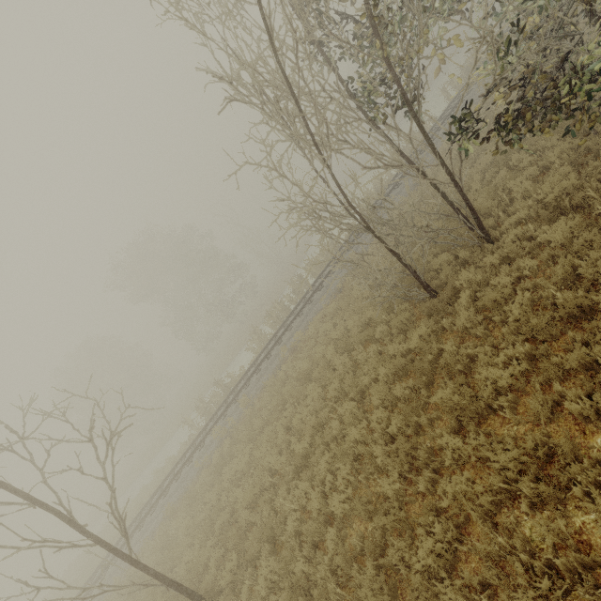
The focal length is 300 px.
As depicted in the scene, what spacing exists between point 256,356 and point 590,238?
17.9 metres

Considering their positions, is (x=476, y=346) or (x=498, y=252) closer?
(x=476, y=346)

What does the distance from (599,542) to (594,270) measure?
12.6 ft

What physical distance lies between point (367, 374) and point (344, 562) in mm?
4589

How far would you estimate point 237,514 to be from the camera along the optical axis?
9.22 meters

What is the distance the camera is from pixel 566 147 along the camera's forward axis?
24.5 feet

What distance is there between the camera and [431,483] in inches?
202

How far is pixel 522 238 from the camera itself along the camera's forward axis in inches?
278

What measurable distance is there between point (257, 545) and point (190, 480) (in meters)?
8.76

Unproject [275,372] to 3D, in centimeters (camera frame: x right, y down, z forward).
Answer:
(-126, 364, 1524)

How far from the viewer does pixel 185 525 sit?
36.2ft

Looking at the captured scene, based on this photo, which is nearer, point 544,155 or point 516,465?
point 516,465

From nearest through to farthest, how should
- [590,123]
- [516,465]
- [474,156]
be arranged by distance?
1. [516,465]
2. [590,123]
3. [474,156]

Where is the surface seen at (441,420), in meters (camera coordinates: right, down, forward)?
(2.78, 2.35, 5.91)

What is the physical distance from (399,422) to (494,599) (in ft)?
9.01

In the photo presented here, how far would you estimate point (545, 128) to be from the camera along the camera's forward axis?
552 centimetres

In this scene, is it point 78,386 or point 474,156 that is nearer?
point 474,156

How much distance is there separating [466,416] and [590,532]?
185 cm

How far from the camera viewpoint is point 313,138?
5660 mm

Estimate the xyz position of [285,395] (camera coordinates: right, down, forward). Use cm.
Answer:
(-62, 383, 1206)

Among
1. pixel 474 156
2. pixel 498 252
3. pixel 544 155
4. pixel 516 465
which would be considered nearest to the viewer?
pixel 516 465

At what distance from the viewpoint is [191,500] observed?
43.3 ft
